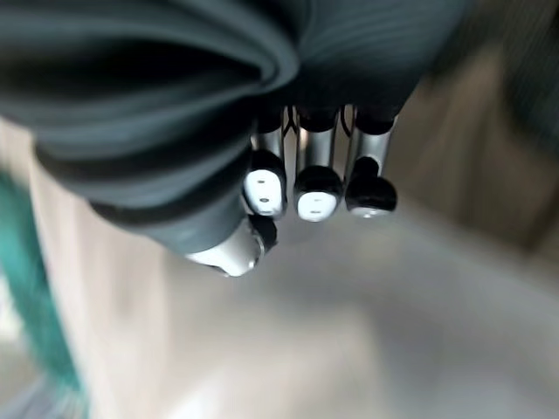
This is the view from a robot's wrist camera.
Camera distance of point [46, 15] (m)? 0.035 metres.
Which object has the greater depth, point [490, 53] or point [108, 22]? Point [490, 53].
Give me the depth of point [529, 285]. I need it in m. 0.167 metres.
How long would a straight line from point [235, 157] to point [273, 203] be (m)? 0.052 metres.
Please report the distance between the lens and point [235, 157]. I need it in m. 0.068 metres.
